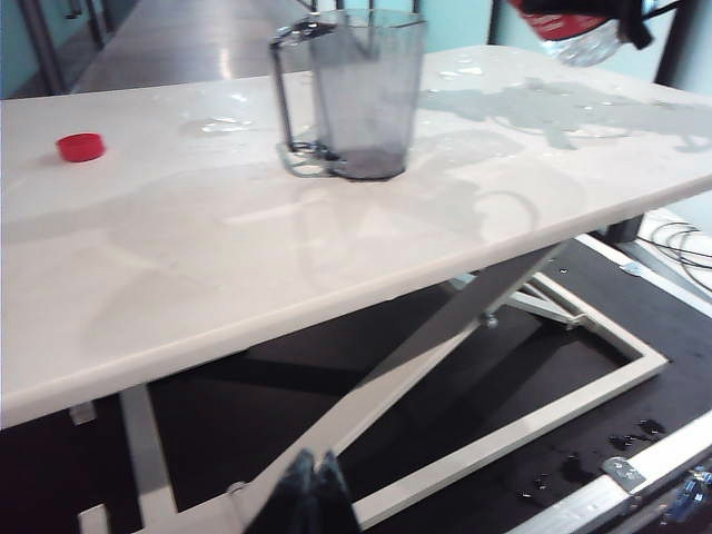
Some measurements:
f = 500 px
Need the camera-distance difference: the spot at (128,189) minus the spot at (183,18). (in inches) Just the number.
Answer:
-188.5
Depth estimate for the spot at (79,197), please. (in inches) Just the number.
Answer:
13.3
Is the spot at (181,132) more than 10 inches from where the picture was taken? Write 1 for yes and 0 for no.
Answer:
1
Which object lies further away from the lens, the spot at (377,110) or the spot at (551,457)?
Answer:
spot at (551,457)
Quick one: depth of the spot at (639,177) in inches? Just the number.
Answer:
14.8
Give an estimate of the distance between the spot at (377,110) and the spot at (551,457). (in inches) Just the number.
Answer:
17.0
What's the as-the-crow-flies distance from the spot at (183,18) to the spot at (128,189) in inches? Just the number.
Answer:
222.3
